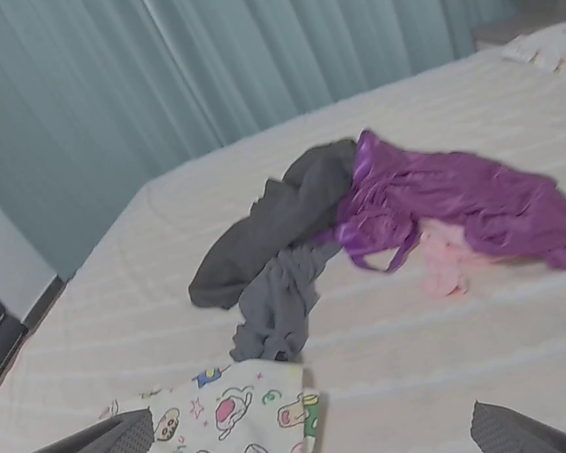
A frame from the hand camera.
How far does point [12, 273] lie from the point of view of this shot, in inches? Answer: Approximately 76.5 in
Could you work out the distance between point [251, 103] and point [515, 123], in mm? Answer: Approximately 1195 mm
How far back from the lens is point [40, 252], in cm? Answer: Approximately 217.3 cm
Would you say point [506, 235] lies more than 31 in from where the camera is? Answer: No
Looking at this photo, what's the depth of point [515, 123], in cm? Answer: Approximately 60.2 cm
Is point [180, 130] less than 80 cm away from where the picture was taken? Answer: No
